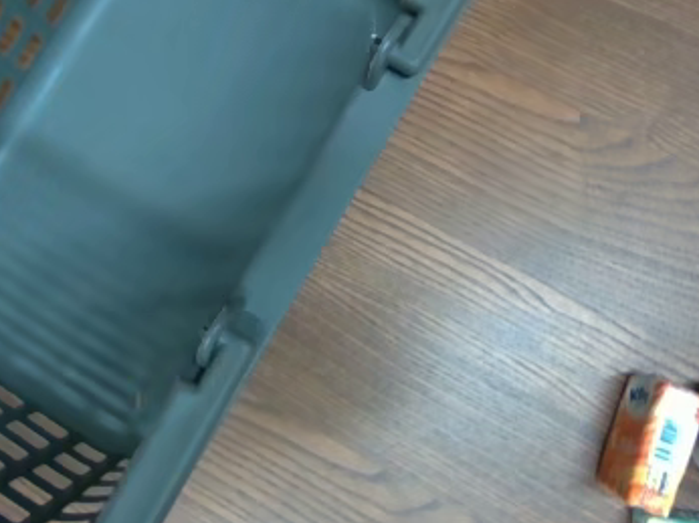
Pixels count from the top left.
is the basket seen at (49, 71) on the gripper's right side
No
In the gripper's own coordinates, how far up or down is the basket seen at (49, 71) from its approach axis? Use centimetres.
Go 3.5 centimeters down.
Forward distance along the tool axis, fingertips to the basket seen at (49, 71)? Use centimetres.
Close to 39.3 centimeters.
